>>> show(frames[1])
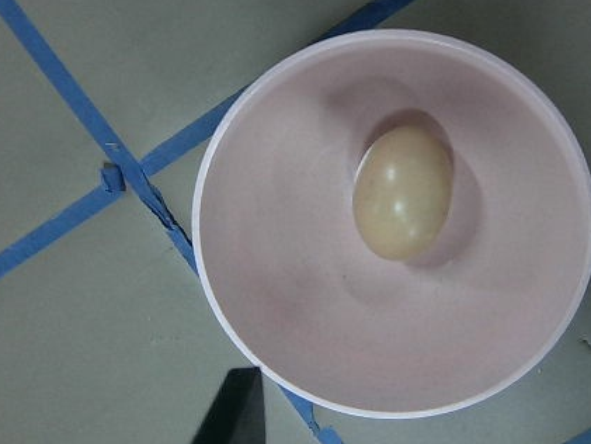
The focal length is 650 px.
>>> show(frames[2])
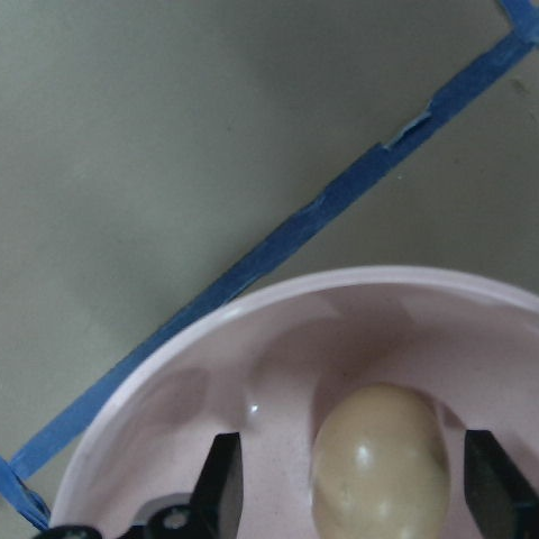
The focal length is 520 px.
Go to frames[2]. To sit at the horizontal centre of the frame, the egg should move left.
